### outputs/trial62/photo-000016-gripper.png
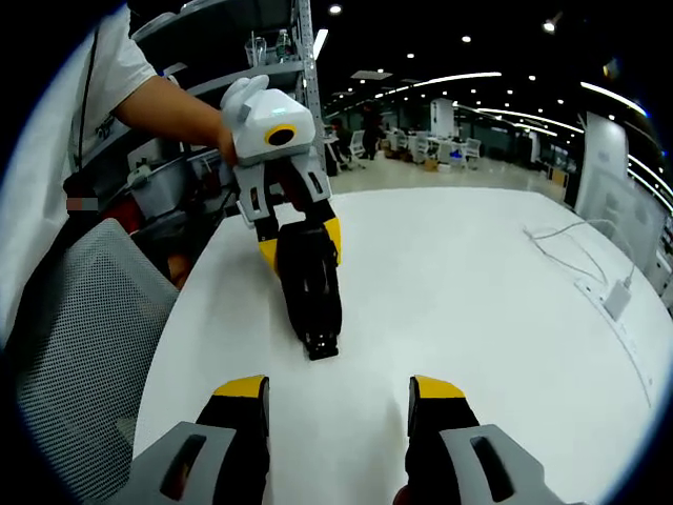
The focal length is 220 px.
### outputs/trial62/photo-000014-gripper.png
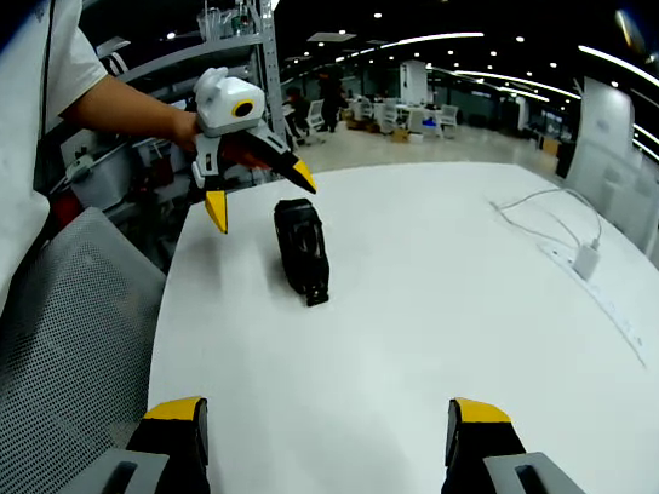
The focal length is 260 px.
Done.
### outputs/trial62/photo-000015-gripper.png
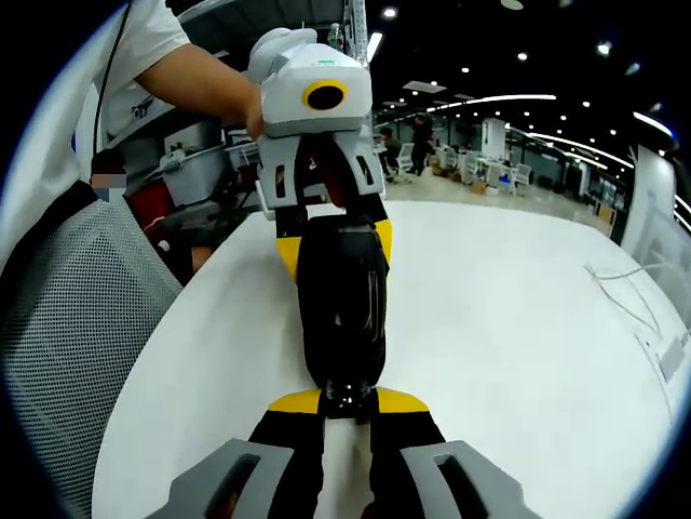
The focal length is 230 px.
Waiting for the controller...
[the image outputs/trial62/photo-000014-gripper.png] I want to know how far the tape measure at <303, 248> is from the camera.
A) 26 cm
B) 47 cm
A
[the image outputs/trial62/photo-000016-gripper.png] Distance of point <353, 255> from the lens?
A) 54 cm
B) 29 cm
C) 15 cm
B
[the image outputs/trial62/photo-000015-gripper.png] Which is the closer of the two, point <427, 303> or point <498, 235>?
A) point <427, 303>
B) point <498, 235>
A
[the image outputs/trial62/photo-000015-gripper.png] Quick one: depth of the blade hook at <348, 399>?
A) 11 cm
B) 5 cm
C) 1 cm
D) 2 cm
A
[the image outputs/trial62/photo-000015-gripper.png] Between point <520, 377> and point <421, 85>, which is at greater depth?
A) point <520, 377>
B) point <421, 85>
B
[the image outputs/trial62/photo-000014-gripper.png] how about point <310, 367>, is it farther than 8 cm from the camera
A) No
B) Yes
B
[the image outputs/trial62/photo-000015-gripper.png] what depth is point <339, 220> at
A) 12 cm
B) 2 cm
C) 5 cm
A
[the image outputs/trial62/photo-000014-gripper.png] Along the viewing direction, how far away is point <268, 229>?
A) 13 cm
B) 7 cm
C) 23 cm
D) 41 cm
D
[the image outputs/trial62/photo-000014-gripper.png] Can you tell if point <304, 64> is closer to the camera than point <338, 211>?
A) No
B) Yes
A
